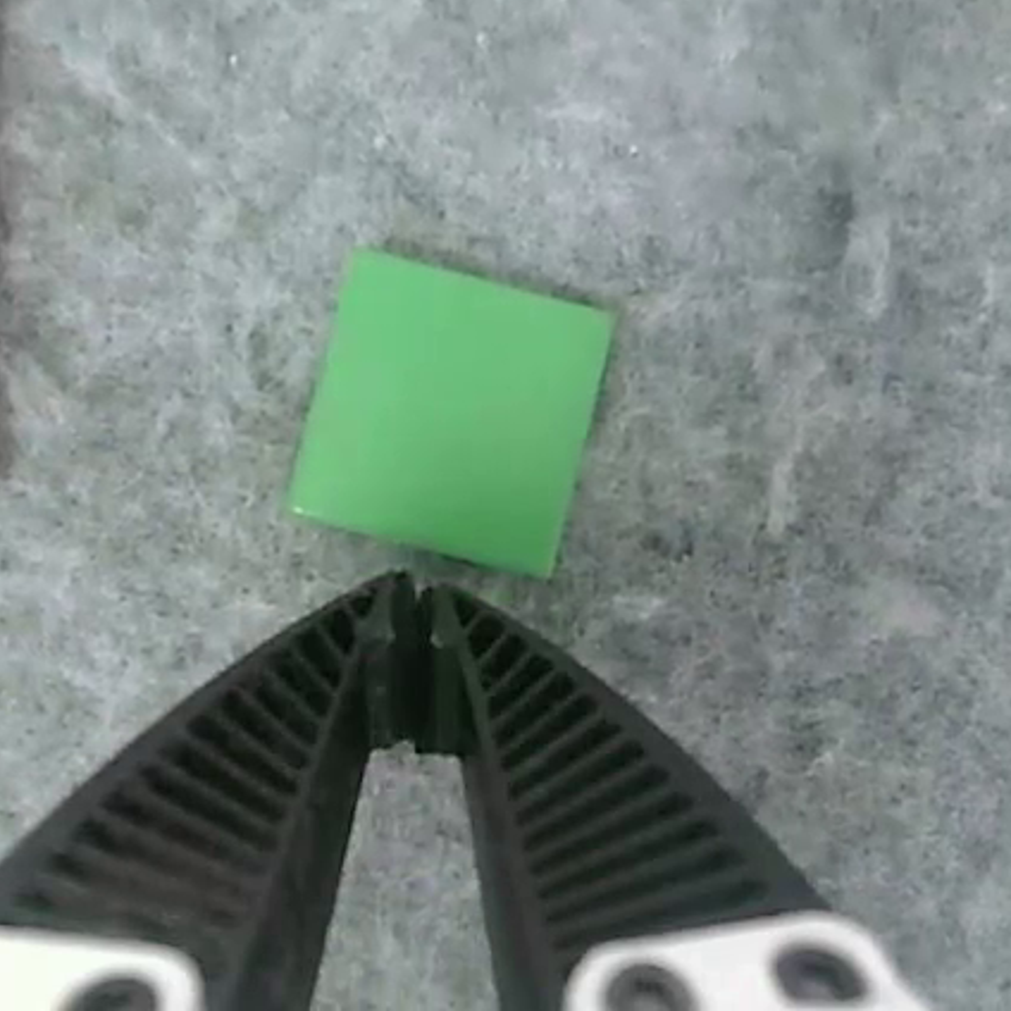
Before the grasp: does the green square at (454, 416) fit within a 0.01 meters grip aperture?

No.

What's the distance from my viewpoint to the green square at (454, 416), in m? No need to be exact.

0.14 meters.

